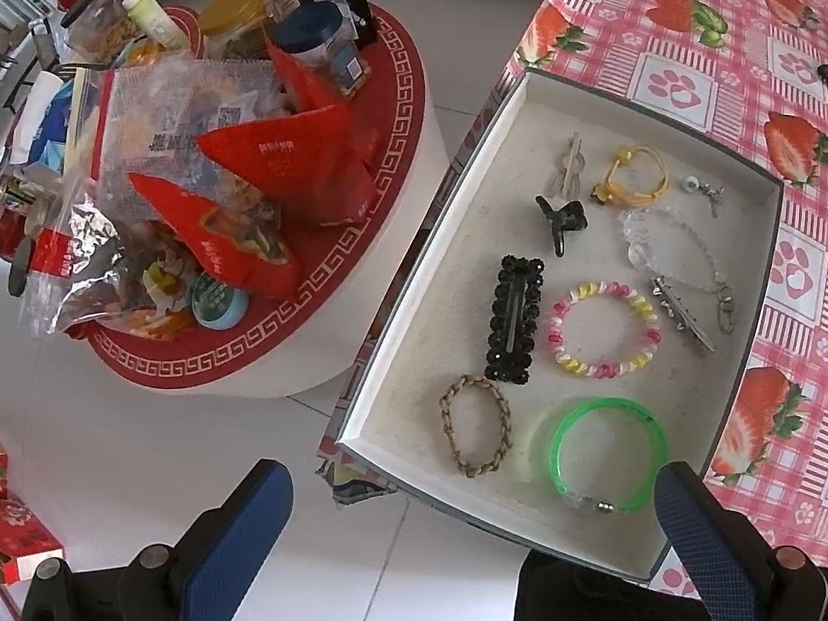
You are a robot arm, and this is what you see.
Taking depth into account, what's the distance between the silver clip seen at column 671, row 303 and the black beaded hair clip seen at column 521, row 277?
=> 0.099 m
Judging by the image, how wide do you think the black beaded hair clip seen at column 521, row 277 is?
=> 0.026 m
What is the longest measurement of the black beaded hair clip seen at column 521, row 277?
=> 0.077 m
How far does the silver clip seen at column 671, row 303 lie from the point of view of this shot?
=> 0.261 m
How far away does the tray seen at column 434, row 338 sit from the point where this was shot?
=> 0.277 m
